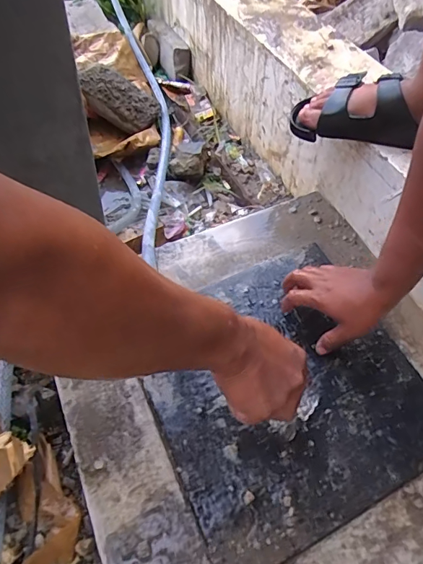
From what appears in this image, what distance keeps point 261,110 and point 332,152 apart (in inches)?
9.84

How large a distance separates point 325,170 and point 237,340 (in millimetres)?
462

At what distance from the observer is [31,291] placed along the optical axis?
215 mm

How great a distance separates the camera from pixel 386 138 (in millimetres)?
586

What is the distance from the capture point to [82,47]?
1020 millimetres

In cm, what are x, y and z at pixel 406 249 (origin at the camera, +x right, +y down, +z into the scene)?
(21.1, -3.7, 44.9)

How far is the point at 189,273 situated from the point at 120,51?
711 millimetres

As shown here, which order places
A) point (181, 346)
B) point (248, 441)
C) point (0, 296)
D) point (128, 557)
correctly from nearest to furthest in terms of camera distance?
1. point (0, 296)
2. point (181, 346)
3. point (128, 557)
4. point (248, 441)

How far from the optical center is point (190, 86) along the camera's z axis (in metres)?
1.11

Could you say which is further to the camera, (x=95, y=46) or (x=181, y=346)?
(x=95, y=46)

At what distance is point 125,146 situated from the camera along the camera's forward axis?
0.91 m

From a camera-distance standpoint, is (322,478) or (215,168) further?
(215,168)

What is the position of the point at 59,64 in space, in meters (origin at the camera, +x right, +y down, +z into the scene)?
(-0.189, -0.271, 0.499)

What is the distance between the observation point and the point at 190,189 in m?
0.91

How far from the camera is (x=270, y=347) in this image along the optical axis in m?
0.43

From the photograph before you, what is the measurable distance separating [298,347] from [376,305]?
11.8 centimetres

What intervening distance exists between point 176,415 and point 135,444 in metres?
0.06

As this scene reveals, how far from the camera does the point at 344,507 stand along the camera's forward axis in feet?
1.62

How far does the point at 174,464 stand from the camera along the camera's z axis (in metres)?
0.52

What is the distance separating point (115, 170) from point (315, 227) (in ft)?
1.59

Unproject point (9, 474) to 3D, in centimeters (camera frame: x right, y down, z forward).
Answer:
(-23.0, 21.6, 50.2)

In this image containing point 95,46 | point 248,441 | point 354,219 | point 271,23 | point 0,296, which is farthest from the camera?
point 95,46

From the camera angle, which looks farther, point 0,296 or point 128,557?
point 128,557
